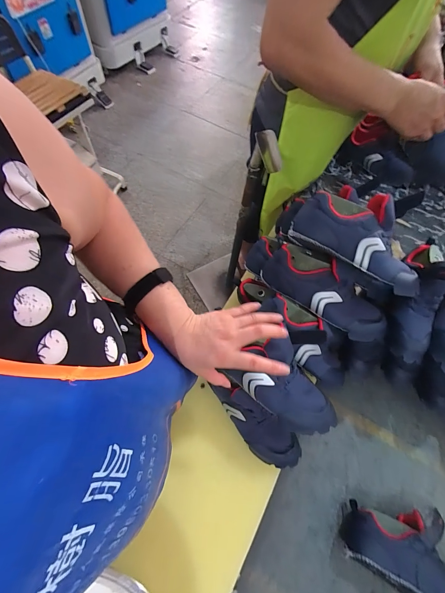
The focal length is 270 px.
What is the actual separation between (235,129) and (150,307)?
2.244m

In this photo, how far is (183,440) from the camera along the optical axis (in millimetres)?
556

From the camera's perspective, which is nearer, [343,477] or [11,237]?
[11,237]

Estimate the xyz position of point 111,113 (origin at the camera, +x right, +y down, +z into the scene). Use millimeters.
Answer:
(-912, -1505, 2254)

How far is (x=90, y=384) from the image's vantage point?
7.23 inches

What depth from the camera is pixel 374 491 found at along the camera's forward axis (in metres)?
0.584

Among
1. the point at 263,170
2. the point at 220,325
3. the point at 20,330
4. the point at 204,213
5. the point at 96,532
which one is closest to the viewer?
the point at 20,330

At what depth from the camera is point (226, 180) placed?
6.307 feet

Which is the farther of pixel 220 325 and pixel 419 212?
pixel 419 212

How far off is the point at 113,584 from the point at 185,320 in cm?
39.4

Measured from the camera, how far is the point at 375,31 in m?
0.504

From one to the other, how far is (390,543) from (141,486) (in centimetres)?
52.1

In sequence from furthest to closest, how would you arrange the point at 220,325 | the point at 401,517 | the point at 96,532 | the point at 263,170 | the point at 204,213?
the point at 204,213 → the point at 263,170 → the point at 401,517 → the point at 220,325 → the point at 96,532

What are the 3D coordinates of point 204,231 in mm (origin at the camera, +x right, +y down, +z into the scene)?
(-115, -410, 1730)

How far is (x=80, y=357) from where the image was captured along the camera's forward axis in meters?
0.180

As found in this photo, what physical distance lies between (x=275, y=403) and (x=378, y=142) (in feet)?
2.803

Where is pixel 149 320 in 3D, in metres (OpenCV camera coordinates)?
(-0.101, 0.033, 0.383)

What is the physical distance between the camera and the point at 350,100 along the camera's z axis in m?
0.559

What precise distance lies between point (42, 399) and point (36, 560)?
98 millimetres

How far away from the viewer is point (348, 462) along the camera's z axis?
60.9 cm

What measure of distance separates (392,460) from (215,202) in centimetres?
162.4

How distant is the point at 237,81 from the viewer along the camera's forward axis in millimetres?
2353

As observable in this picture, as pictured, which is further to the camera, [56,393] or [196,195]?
[196,195]
